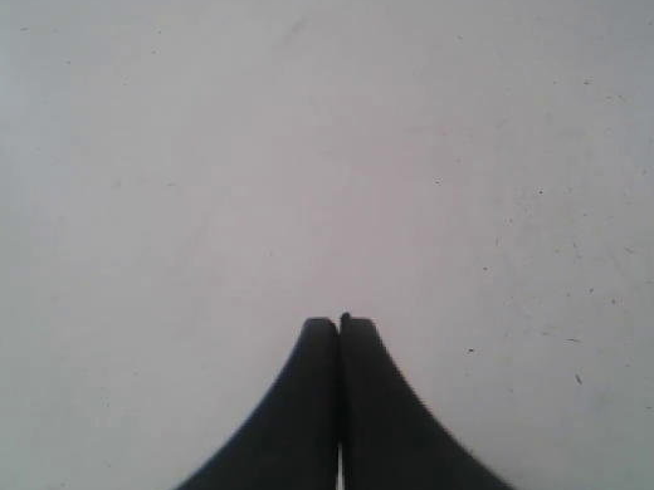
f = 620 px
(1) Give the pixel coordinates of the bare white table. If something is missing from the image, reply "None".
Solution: <308, 113>
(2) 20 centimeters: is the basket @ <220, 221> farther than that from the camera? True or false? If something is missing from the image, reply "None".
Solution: None
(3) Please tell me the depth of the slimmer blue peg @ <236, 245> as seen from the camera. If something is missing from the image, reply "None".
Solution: None
